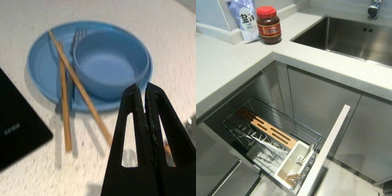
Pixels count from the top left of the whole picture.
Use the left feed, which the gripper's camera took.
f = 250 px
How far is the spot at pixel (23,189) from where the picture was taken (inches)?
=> 11.9 in.
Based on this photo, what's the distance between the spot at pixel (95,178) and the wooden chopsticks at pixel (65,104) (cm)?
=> 10.8 cm.
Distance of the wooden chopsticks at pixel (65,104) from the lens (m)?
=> 0.348 m.
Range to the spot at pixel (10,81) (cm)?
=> 39.7 cm.
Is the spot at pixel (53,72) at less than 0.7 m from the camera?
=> Yes.
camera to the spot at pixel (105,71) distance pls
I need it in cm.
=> 40.5 cm.
